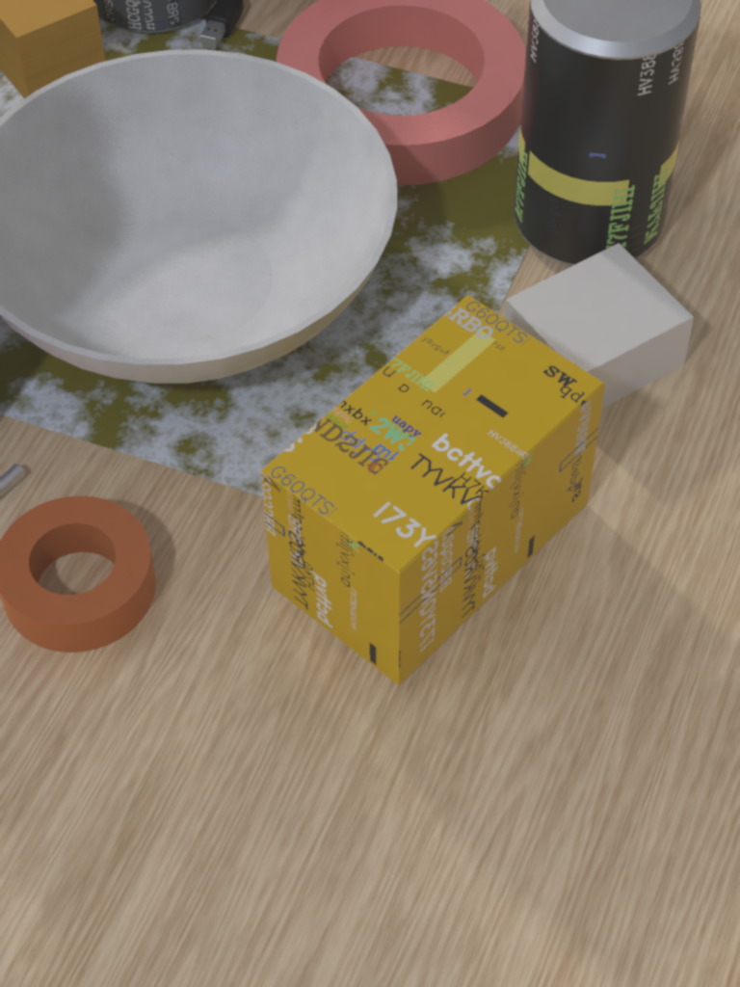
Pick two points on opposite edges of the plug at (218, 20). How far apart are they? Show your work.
Real span ≈ 1.4 cm
Endpoints: (207, 15), (233, 29)
Span in the image = √((233 - 207)² + (29 - 15)²) = 30 px
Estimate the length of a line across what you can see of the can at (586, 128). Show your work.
Real span ≈ 6.4 cm
Endpoints: (521, 124), (679, 136)
Span in the image = √((679 - 521)² + (136 - 124)²) = 158 px
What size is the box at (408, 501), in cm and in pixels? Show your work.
Real span ≈ 13.4 cm
Endpoints: (299, 607), (560, 355)
Span in the image = √((560 - 299)² + (607 - 355)²) = 363 px
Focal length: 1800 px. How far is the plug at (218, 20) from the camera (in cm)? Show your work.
Distance from the camera = focal length × real span / span in the image = 1800 × 1.4 / 30 = 84.0 cm
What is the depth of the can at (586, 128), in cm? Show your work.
Distance from the camera = focal length × real span / span in the image = 1800 × 6.4 / 158 = 72.9 cm
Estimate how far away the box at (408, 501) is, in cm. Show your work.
Distance from the camera = focal length × real span / span in the image = 1800 × 13.4 / 363 = 66.4 cm
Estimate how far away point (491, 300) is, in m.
0.76
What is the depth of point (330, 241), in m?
0.76
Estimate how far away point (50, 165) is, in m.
0.77
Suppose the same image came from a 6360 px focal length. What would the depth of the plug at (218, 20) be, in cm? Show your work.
Distance from the camera = focal length × real span / span in the image = 6360 × 1.4 / 30 = 296.8 cm
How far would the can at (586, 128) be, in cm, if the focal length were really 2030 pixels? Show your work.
Distance from the camera = focal length × real span / span in the image = 2030 × 6.4 / 158 = 82.2 cm
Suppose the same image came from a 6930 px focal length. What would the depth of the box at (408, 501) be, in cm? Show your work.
Distance from the camera = focal length × real span / span in the image = 6930 × 13.4 / 363 = 255.8 cm
